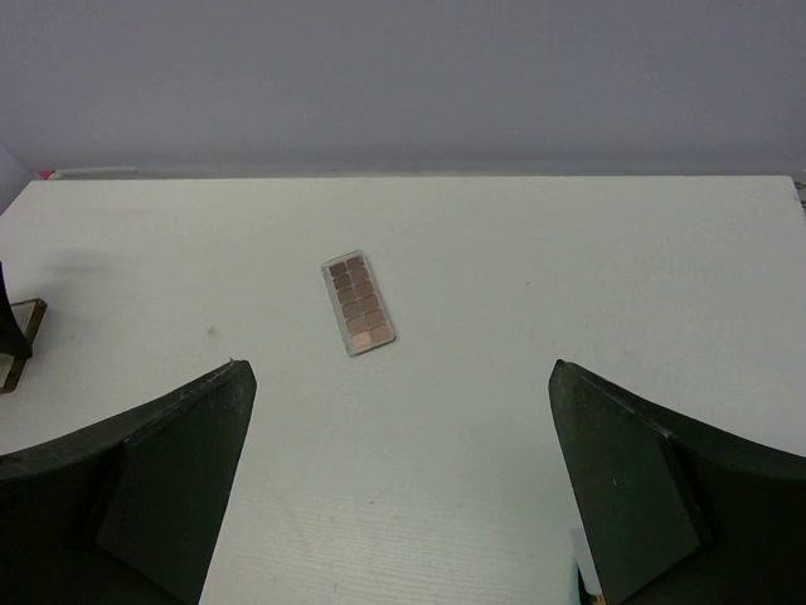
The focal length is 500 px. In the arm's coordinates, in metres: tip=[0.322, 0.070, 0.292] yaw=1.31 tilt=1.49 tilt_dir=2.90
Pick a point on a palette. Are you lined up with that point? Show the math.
Palette: at (362, 318)
Spot straight below the gripper: (473, 550)
Gap right in the image ≈ -0.100 m
Gap up in the image ≈ 0.228 m
Image right, in the arm's axes = (cos(yaw), sin(yaw)) = (cos(1.31), sin(1.31)) = (0.258, 0.966)
Image up, in the arm's axes = (-sin(yaw), cos(yaw)) = (-0.966, 0.258)
Move = gap right × image right + gap up × image up = -0.100 × (0.258, 0.966) + 0.228 × (-0.966, 0.258) = (-0.246, -0.038) m
New position = tip + move = (0.322, 0.070) + (-0.246, -0.038) = (0.076, 0.032) m
Distance to move = √((-0.246)² + (-0.038)²) = 0.249 m
Lined up (within 0.02 m)? 0.249 ≥ 0.02, so no
